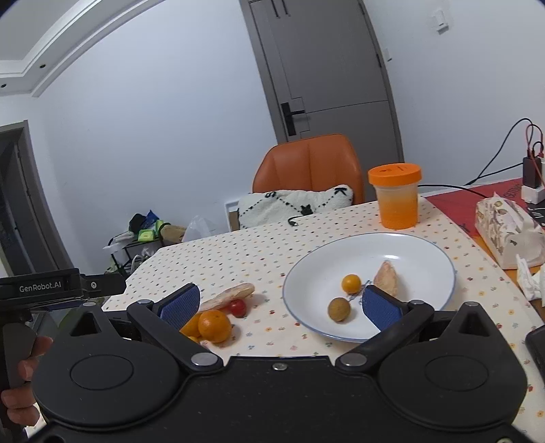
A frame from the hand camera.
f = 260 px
**Question:** Checking: how far is the plate from my camera right now? I need it in cm. Reply in plain English.
**Answer:** Maybe 29.5 centimetres.

**Question:** Estimate the brown fruit at (339, 308)'s real width, not how big it looks in the image. I need it in cm. Reply in plain English.
**Answer:** roughly 2.7 centimetres

**Question:** From where this photo was taken, how far away is the yellow fruit at (351, 283)? I need it in cm. Reply in plain English.
**Answer:** I'd say 29.1 centimetres.

**Question:** Find the depth of the peeled segment. I need it in cm. Reply in plain English.
**Answer:** About 26.2 centimetres.

**Question:** Next: the orange-lidded cup or the brown fruit at (339, 308), which is closer to the camera? Reply in plain English.
**Answer:** The brown fruit is the nearer one.

